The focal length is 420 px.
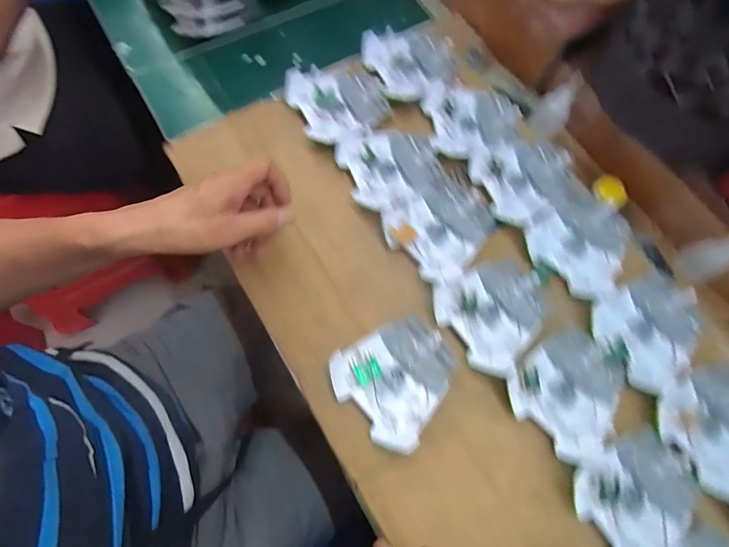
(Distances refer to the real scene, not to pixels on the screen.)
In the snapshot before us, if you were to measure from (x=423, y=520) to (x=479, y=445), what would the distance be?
85 millimetres

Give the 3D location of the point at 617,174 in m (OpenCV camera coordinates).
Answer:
(0.287, -0.113, 0.506)

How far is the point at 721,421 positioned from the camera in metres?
0.423

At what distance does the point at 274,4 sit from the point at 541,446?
61.3 centimetres

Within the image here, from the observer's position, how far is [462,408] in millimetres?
406

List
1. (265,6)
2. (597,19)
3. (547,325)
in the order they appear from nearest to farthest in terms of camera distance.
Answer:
(547,325), (597,19), (265,6)

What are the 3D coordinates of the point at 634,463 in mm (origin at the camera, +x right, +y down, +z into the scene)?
(244, 173, 404)

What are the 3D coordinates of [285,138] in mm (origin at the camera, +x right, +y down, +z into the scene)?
(-92, -155, 476)

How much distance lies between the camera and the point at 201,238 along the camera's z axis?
0.336 metres

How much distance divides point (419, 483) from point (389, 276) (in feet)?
0.653

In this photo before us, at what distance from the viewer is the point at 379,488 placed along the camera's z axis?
38.0cm

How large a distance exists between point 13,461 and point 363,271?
31.3 centimetres

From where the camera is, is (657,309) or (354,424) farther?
(657,309)

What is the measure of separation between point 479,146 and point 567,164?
10.1 cm

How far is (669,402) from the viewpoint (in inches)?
16.46

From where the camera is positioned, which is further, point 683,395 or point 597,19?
point 597,19

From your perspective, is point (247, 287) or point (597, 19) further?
point (597, 19)

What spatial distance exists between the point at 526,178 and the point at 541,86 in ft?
0.463

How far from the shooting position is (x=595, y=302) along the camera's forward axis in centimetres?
43.7

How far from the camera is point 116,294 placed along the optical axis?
3.220 ft

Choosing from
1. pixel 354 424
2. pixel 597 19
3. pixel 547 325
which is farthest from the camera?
pixel 597 19

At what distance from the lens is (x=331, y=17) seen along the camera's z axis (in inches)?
23.04

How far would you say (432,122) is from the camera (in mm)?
515
